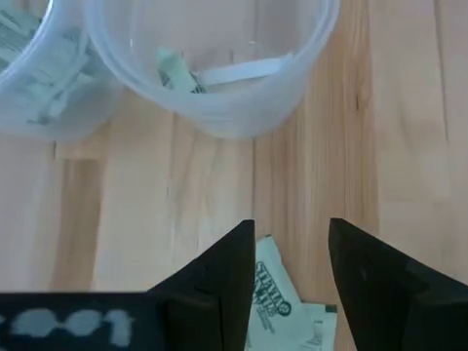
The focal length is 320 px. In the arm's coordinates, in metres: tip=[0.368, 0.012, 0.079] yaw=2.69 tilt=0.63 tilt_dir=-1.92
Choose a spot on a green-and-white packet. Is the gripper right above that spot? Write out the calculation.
Green-and-white packet: pixel (280, 321)
Where the gripper would land: (294, 247)
Error right in the picture ~ -0.009 m
Error up in the picture ~ -0.040 m
Picture right, in the arm's axes = (cos(yaw), sin(yaw)) = (cos(2.69), sin(2.69)) = (-0.900, 0.436)
Picture up, in the arm's axes = (-sin(yaw), cos(yaw)) = (-0.436, -0.900)
Move = error right * picture right + error up * picture up = -0.009 * (-0.900, 0.436) + (-0.040) * (-0.436, -0.900) = (0.026, 0.032) m
New position = tip + move = (0.368, 0.012) + (0.026, 0.032) = (0.394, 0.044) m
Length of the move = sqrt(0.026**2 + 0.032**2) = 0.041 m
Lined up (within 0.02 m)? 0.041 >= 0.02, so no
